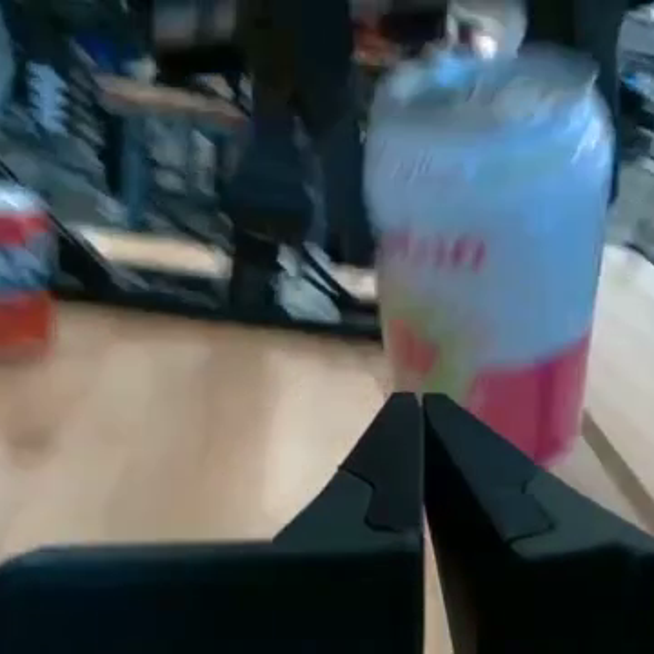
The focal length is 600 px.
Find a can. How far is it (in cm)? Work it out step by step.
Location: (491, 138)
Opposite edges: (379, 235), (600, 262)
Apparent size = sqrt((600 - 379)**2 + (262 - 235)**2) = 223 px
True size ~ 5.5 cm
Distance from the camera = focal length * true size / apparent size = 600 * 5.5 / 223 = 14.8 cm
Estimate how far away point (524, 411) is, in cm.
15.1
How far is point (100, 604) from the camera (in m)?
0.036
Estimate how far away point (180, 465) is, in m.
0.389
